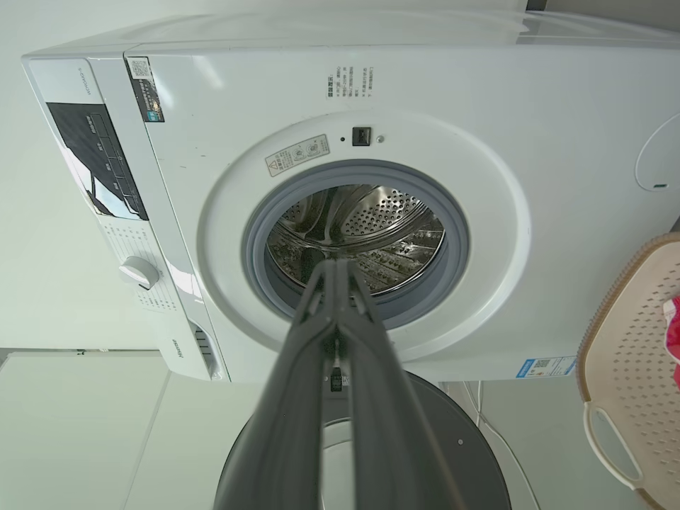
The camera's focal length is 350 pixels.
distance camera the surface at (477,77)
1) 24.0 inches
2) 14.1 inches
2
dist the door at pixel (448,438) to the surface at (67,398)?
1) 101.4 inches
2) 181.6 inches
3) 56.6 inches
3
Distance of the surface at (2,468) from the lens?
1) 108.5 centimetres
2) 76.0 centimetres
1
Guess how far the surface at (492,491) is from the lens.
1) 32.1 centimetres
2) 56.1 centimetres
2
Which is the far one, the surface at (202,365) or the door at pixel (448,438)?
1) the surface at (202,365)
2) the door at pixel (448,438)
1
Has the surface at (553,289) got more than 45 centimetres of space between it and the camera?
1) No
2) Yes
2
